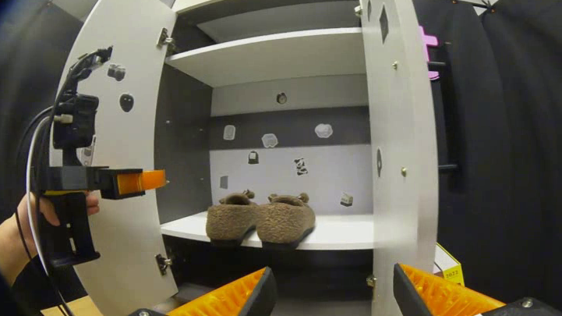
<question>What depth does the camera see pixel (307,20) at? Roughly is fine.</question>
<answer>24 in</answer>
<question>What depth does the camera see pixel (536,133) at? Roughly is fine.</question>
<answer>19 in</answer>
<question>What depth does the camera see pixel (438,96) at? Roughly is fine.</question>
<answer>28 in</answer>
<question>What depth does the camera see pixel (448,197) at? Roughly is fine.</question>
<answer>27 in</answer>
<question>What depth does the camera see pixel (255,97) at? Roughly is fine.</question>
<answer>30 in</answer>
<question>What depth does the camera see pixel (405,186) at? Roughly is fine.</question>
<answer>7 in</answer>
